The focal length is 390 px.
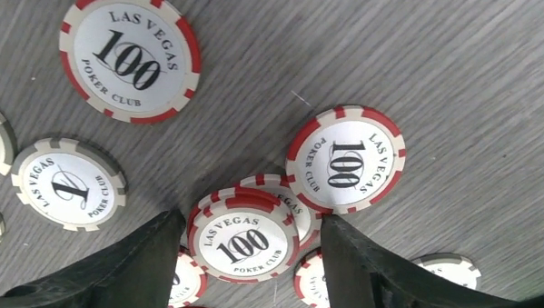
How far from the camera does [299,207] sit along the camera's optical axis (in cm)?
14.1

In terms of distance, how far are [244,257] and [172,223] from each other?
29mm

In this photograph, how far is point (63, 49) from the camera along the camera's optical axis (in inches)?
4.32

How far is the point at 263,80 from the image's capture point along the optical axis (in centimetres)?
12.0

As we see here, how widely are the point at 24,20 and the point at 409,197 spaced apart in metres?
0.137

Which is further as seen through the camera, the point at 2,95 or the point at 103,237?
the point at 103,237

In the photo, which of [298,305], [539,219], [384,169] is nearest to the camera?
[384,169]

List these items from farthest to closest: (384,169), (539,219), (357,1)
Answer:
1. (539,219)
2. (384,169)
3. (357,1)

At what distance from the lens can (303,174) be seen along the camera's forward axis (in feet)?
0.439

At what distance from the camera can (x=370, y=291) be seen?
0.081 metres

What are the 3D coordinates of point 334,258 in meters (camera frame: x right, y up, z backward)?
(0.019, -0.031, -0.117)

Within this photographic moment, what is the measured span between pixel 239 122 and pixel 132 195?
0.050 metres

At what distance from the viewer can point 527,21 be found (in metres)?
0.114

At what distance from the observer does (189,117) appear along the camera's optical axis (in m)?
0.126

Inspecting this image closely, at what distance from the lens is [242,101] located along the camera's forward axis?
124 mm

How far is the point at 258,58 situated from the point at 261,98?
1.3 centimetres

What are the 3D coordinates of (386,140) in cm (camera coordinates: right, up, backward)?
(3.7, 0.4, -12.9)

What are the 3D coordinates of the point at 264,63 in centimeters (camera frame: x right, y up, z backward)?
(-0.2, 2.7, -11.8)

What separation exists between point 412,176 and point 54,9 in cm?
12.5

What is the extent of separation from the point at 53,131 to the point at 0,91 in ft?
0.062

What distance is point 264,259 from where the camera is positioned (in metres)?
0.140

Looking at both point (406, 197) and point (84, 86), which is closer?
point (84, 86)

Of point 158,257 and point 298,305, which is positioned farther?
point 298,305
